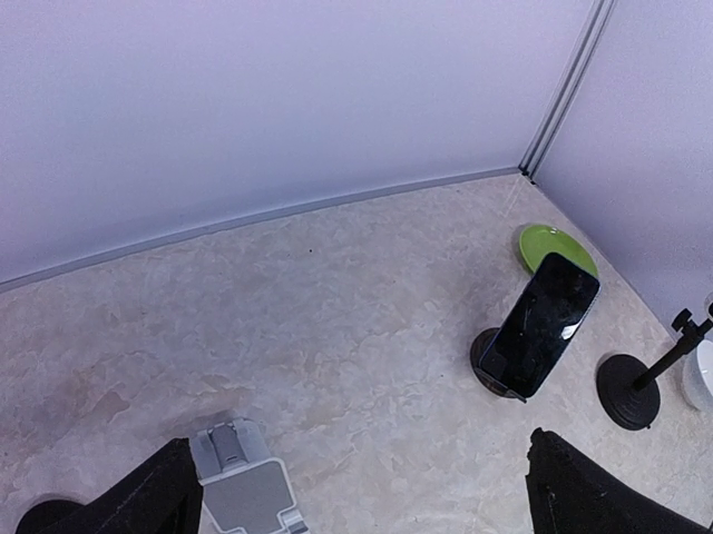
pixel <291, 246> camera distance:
49.8 centimeters
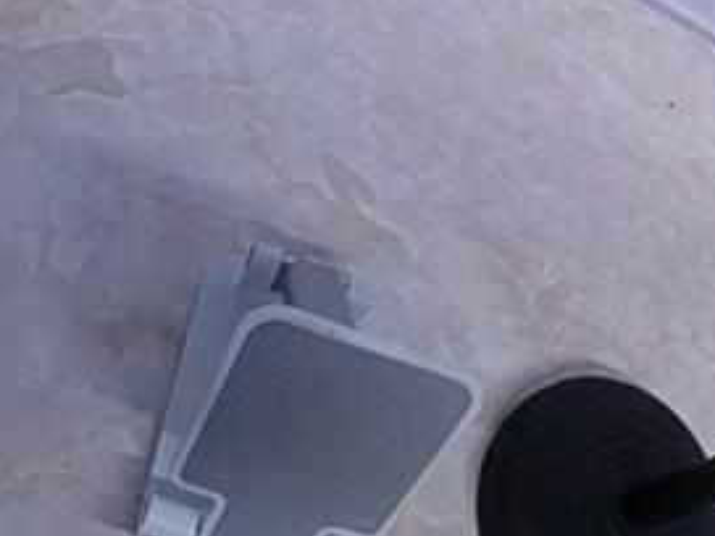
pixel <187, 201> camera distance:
33.2 centimeters
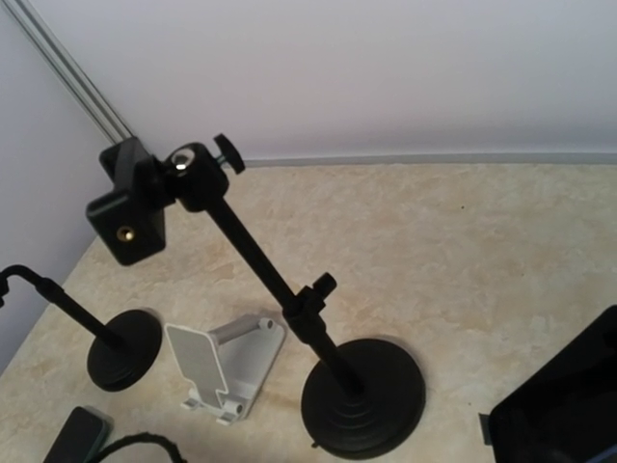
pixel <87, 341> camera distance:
64.3 centimeters
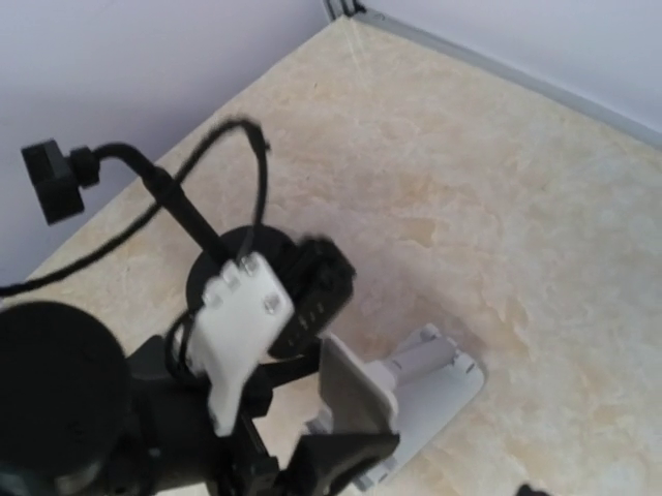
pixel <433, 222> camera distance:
44.3 centimeters
